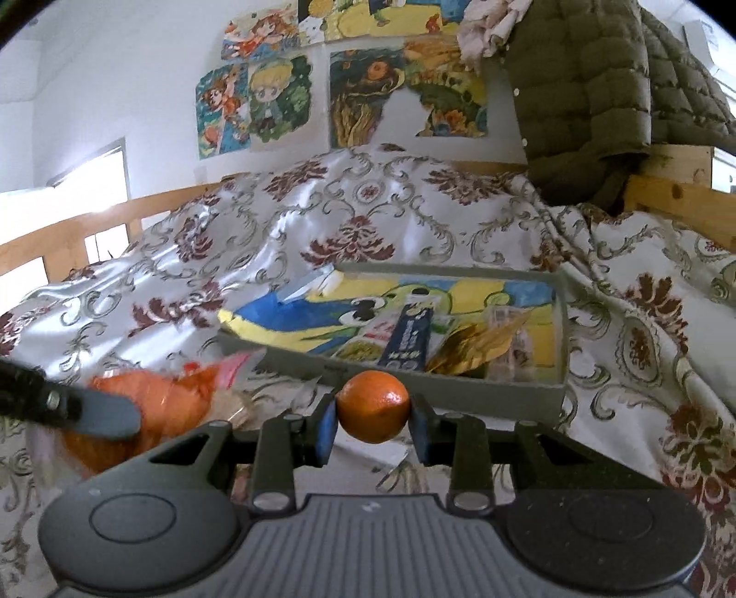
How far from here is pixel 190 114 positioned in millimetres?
1040

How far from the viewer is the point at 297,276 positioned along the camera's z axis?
1.786 ft

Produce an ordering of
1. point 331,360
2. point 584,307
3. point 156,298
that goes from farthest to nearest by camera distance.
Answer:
point 156,298 → point 584,307 → point 331,360

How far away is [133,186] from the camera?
1.207 metres

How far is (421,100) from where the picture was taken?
0.932m

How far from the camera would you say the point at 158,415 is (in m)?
0.114

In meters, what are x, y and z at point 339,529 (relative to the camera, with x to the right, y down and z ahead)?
(-0.005, 0.034, 0.047)

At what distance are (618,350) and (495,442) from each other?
27.3 cm

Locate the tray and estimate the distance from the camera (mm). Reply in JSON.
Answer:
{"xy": [505, 395], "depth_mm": 217}

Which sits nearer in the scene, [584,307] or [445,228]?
[584,307]

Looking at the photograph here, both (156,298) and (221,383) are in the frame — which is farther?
(156,298)

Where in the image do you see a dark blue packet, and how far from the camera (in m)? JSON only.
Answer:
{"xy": [409, 345], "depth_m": 0.312}

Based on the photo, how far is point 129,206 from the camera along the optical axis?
2.066ft

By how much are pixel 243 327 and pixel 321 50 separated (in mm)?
1062

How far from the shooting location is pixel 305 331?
1.321ft

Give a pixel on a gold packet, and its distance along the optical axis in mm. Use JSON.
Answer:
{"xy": [474, 347], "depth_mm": 259}

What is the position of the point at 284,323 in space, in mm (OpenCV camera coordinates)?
(-111, 7, 420)

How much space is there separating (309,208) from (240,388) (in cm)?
44.3

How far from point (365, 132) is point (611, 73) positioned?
79.1cm

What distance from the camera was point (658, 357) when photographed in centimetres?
20.6
